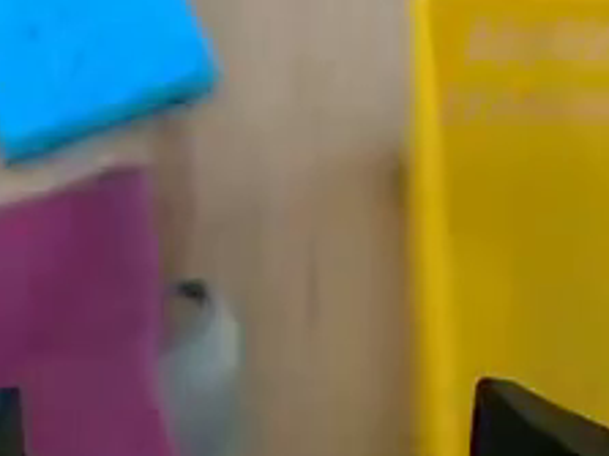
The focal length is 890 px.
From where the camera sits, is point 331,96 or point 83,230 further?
point 331,96

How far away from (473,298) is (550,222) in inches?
1.25

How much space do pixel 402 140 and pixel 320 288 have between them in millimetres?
50

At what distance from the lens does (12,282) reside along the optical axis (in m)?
0.220

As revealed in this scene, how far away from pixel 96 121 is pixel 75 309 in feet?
0.194

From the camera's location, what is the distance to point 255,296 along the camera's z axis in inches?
9.42

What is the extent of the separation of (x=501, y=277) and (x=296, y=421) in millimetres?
68

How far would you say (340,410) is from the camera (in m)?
0.232

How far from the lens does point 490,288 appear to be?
0.810 feet

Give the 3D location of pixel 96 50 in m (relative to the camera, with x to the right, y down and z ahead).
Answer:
(-0.057, -0.048, 0.239)

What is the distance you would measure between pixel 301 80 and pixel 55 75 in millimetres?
71

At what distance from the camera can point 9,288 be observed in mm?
219

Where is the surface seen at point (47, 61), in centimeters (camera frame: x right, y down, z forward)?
(-7.0, -4.5, 23.6)

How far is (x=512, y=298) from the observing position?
247 millimetres

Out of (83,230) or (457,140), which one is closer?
(83,230)

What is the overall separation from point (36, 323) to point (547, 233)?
0.457 feet

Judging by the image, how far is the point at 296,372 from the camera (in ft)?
0.767

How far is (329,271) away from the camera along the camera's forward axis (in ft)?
0.802

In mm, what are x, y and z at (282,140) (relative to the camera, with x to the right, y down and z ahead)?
(-7, -24, 256)

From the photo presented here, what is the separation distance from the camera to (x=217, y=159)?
25.1 centimetres
